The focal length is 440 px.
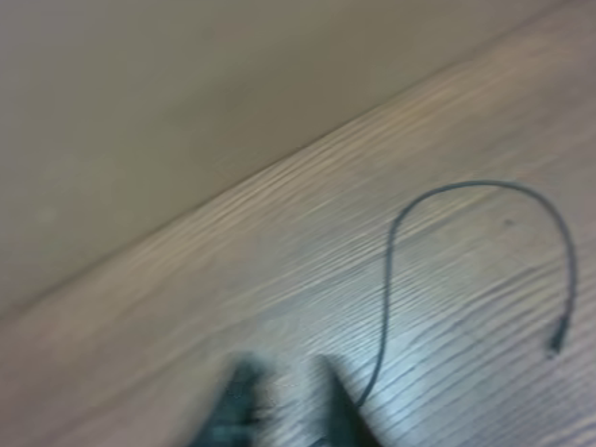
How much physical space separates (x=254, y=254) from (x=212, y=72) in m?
0.202

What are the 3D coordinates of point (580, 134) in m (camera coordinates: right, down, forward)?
(0.300, -0.095, 0.462)

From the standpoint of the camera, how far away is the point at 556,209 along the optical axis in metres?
0.435

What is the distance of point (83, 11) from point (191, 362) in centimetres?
34.0

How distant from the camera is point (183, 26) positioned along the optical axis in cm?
35.8

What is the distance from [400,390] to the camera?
1.318 feet

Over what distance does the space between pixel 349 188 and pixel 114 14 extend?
29.1 cm

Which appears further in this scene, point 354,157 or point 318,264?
point 354,157

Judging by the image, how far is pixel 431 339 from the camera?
0.413 metres

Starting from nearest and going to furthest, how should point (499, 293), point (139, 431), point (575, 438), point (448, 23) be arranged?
point (575, 438) < point (499, 293) < point (139, 431) < point (448, 23)

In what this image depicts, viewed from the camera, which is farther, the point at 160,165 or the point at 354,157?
the point at 354,157

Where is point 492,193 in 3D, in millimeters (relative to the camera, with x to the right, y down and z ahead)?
(204, -31, 458)

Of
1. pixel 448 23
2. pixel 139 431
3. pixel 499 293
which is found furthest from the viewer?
pixel 448 23

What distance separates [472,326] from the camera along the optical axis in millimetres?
410

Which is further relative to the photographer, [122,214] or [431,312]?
[122,214]

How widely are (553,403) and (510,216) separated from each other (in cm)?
17.5

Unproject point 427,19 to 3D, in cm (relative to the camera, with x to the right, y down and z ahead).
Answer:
(14.0, -22.0, 46.7)

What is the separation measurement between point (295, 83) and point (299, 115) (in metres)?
0.048

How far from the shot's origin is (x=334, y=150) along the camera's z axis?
531 mm

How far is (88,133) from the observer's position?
0.401m

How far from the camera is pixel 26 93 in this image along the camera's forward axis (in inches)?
13.65

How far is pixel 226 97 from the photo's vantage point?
0.435 meters

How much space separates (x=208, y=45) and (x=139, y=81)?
69mm
